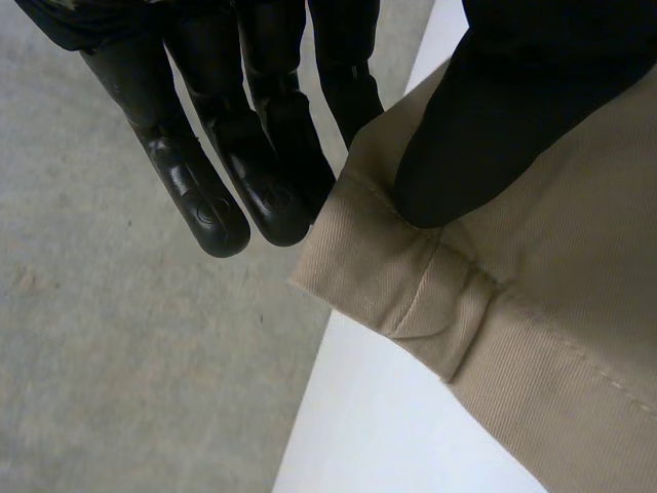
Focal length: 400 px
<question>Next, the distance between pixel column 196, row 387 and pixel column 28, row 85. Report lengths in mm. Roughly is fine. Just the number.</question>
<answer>463</answer>
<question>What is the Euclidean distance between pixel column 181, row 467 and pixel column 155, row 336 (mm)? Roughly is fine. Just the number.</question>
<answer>195</answer>
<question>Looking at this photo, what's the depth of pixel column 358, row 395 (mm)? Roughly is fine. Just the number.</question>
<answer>435</answer>
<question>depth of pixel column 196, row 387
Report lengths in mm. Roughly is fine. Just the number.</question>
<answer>580</answer>
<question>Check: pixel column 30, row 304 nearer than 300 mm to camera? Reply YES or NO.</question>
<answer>NO.</answer>
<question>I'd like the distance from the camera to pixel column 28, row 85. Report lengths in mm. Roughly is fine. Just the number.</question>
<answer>520</answer>
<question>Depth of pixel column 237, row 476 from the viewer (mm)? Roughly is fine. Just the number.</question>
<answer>597</answer>
